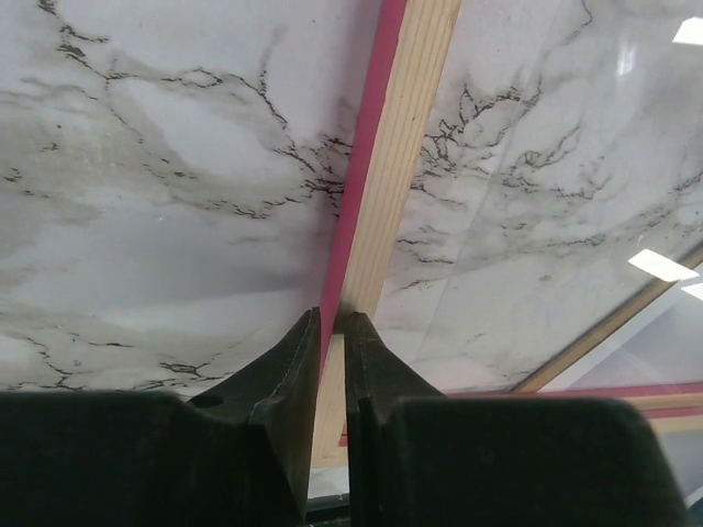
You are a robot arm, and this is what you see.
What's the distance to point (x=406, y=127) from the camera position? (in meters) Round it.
approximately 0.13 meters
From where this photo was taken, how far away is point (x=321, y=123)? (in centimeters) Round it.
approximately 14 centimeters
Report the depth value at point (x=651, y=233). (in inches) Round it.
approximately 8 inches
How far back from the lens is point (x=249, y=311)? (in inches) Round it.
approximately 6 inches
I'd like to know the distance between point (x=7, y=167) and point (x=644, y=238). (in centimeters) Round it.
approximately 25 centimeters
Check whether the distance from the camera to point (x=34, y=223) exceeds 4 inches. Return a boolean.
true
